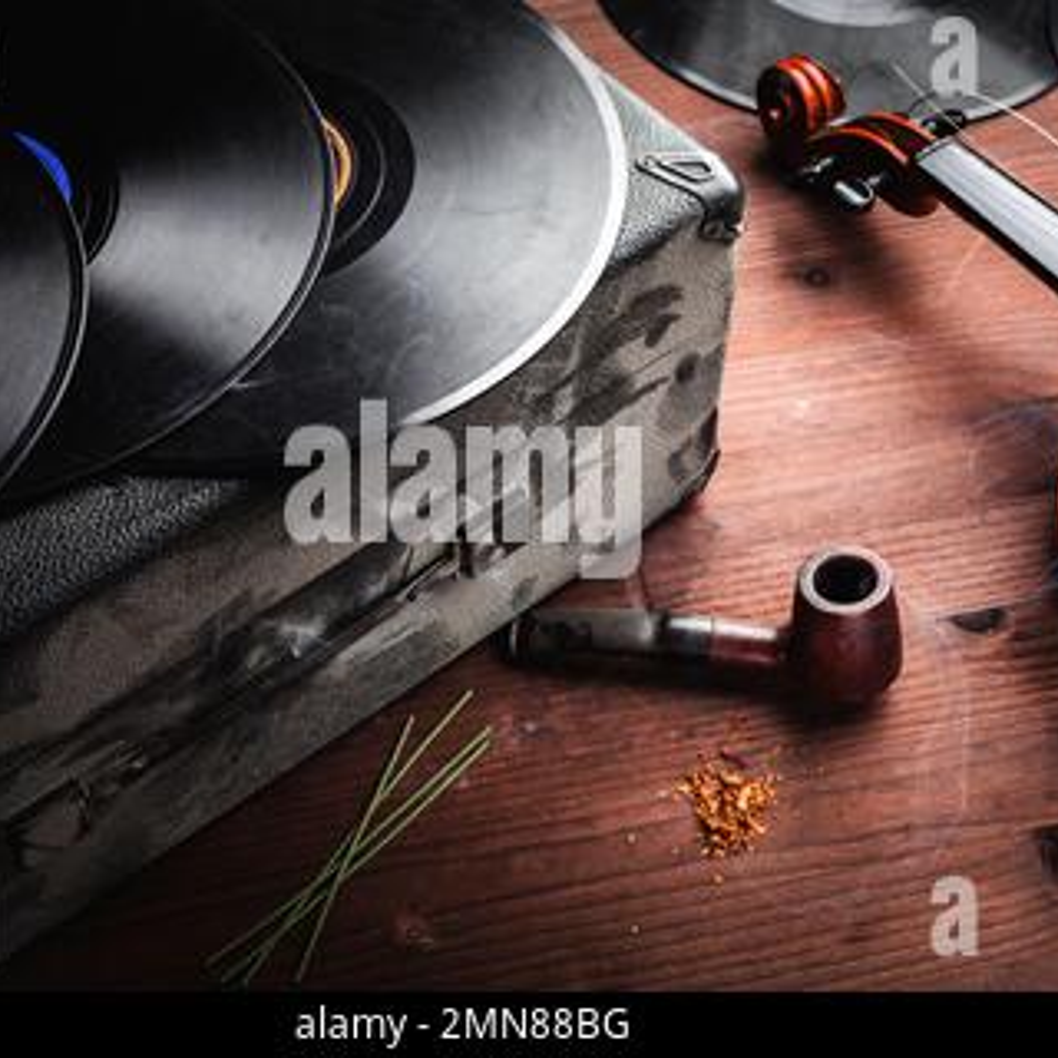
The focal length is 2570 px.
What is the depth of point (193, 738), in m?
0.85
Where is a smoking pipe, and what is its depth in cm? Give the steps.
Pixel: (788, 656)
Endpoints: (507, 646), (900, 629)
Size in the image = sqrt((900 - 507)^2 + (646 - 629)^2) = 393 px
Actual size: about 13.3 cm
Distance from the camera = focal length * actual size / size in the image = 2570 * 13.3 / 393 = 87.0 cm
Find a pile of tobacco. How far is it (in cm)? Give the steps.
Pixel: (729, 805)
Endpoints: (719, 758), (738, 854)
Size in the image = sqrt((738 - 719)^2 + (854 - 758)^2) = 98 px
Actual size: about 3.4 cm
Distance from the camera = focal length * actual size / size in the image = 2570 * 3.4 / 98 = 89.2 cm
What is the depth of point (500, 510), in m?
0.87
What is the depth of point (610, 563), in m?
0.95
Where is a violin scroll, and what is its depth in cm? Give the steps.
Pixel: (844, 140)
Endpoints: (758, 84), (937, 203)
Size in the image = sqrt((937 - 758)^2 + (203 - 84)^2) = 215 px
Actual size: about 8.2 cm
Distance from the camera = focal length * actual size / size in the image = 2570 * 8.2 / 215 = 98.0 cm
